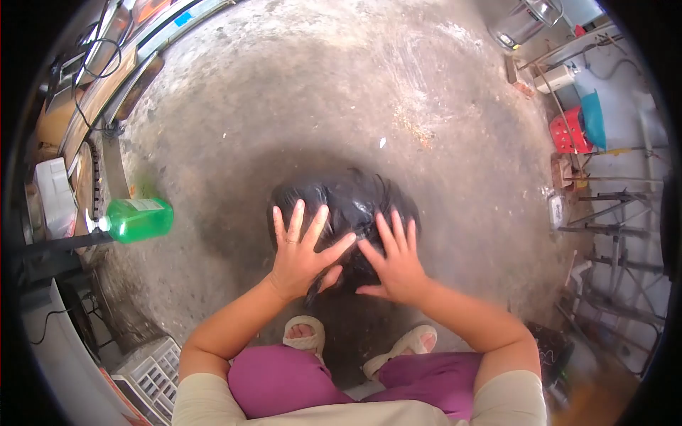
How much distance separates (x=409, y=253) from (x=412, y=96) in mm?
438

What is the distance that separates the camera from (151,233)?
0.480 metres

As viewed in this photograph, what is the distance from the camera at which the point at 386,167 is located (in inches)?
20.58

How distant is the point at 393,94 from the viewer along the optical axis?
50.1 cm

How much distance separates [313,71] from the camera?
0.482 meters

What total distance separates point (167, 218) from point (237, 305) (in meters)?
0.414

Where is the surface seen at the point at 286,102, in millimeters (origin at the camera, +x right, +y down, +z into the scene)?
(-149, -317, 488)

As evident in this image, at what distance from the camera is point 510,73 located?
0.487 metres

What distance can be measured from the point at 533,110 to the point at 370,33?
680 millimetres

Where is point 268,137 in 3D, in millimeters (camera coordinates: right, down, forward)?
(-189, -217, 492)

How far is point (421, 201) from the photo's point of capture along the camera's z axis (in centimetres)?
54.2

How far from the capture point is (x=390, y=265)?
32.9 centimetres

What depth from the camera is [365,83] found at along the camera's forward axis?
1.620 ft

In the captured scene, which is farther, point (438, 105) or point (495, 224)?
point (495, 224)

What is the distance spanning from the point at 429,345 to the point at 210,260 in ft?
2.199

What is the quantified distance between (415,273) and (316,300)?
31.0 cm

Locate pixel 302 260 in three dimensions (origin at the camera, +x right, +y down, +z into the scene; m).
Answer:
(-0.059, 0.049, 0.302)

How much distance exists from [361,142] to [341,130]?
0.058m

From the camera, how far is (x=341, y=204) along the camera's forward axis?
0.972 feet

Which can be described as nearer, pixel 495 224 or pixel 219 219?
pixel 219 219
